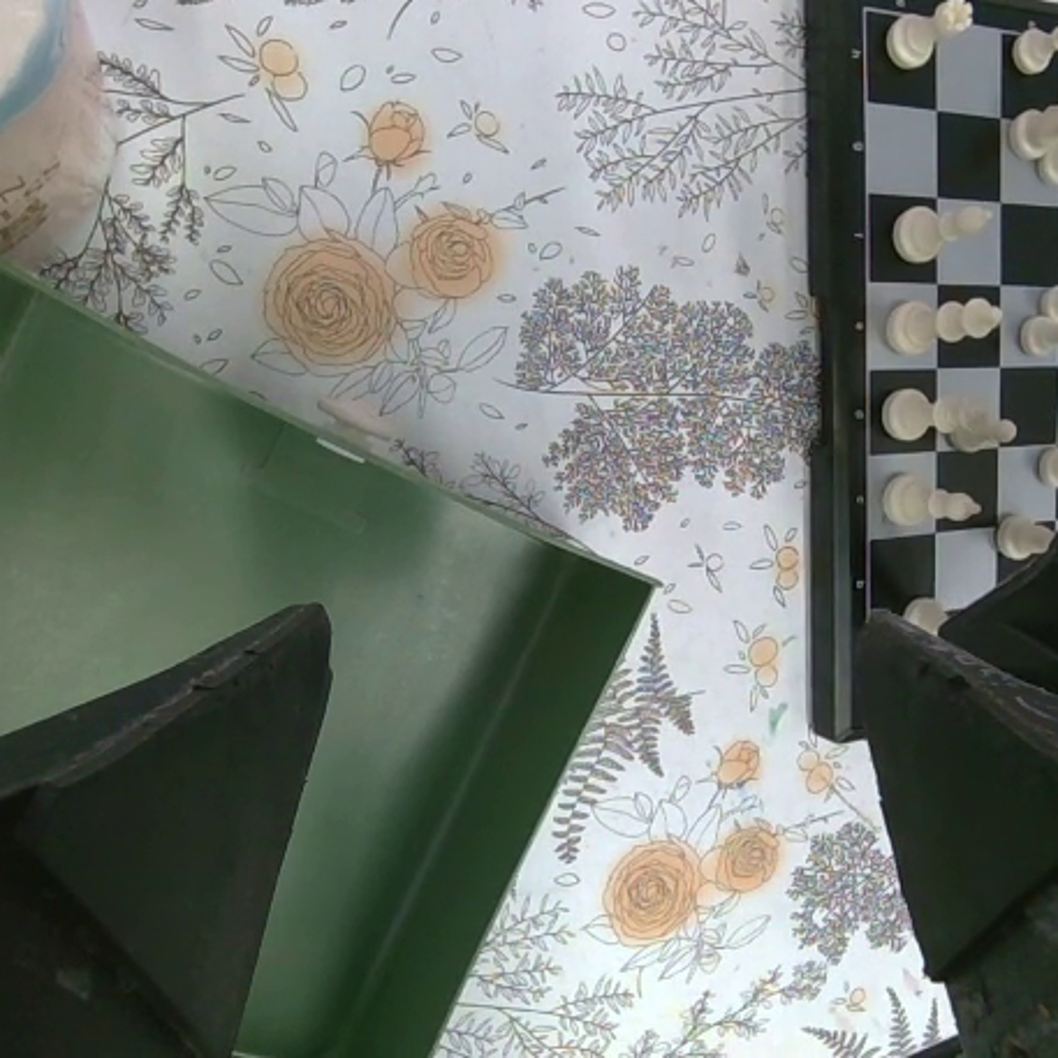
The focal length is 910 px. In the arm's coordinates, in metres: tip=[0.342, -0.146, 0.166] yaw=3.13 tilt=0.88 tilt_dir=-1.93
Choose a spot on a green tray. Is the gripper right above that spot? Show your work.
Green tray: pixel (82, 512)
Where the gripper would land: (411, 544)
Error right in the image: about -0.093 m
Error up in the image: about 0.011 m
Image right, in the arm's axes = (cos(yaw), sin(yaw)) = (cos(3.13), sin(3.13)) = (-1.000, 0.012)
Image up, in the arm's axes = (-sin(yaw), cos(yaw)) = (-0.012, -1.000)
Move = error right * image right + error up * image up = -0.093 * (-1.000, 0.012) + 0.011 * (-0.012, -1.000) = (0.093, -0.012) m
Target = tip + move = (0.342, -0.146) + (0.093, -0.012) = (0.435, -0.158) m
Distance to move = sqrt(0.093^2 + (-0.012)^2) = 0.094 m
Lined up (within 0.02 m)? 0.094 >= 0.02, so no
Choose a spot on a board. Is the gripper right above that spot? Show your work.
Board: pixel (901, 137)
Where the gripper would land: (411, 544)
Error right in the image: about 0.173 m
Error up in the image: about 0.146 m
Image right, in the arm's axes = (cos(yaw), sin(yaw)) = (cos(3.13), sin(3.13)) = (-1.000, 0.012)
Image up, in the arm's axes = (-sin(yaw), cos(yaw)) = (-0.012, -1.000)
Move = error right * image right + error up * image up = 0.173 * (-1.000, 0.012) + 0.146 * (-0.012, -1.000) = (-0.175, -0.144) m
Target = tip + move = (0.342, -0.146) + (-0.175, -0.144) = (0.167, -0.290) m
Distance to move = sqrt((-0.175)^2 + (-0.144)^2) = 0.227 m
Lined up (within 0.02 m)? 0.227 >= 0.02, so no
